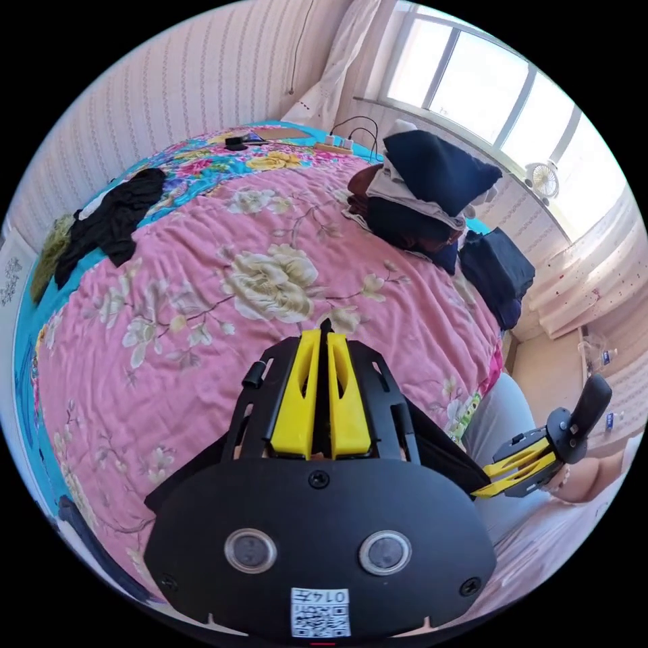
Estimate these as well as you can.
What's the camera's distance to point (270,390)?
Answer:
roughly 79 mm
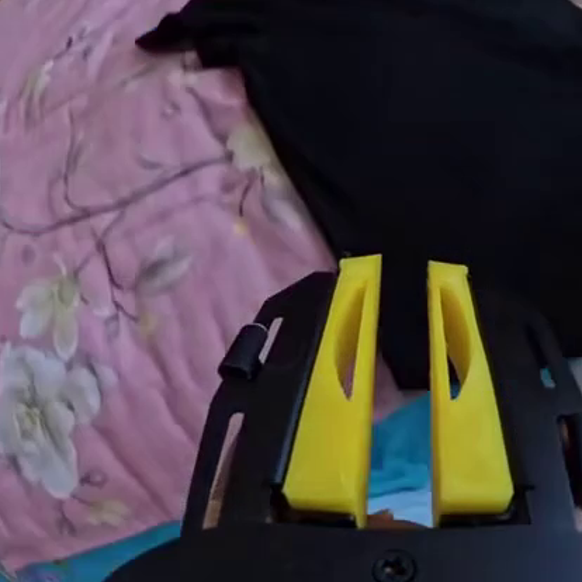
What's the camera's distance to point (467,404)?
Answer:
roughly 72 mm
